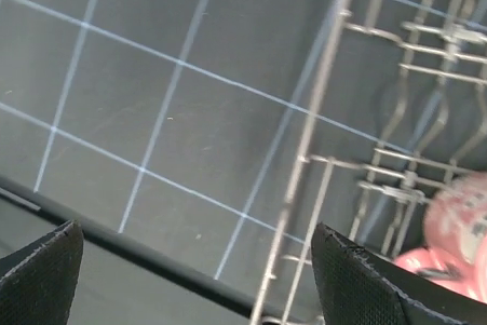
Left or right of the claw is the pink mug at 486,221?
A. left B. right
B.

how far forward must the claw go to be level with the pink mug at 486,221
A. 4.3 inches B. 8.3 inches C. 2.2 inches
C.

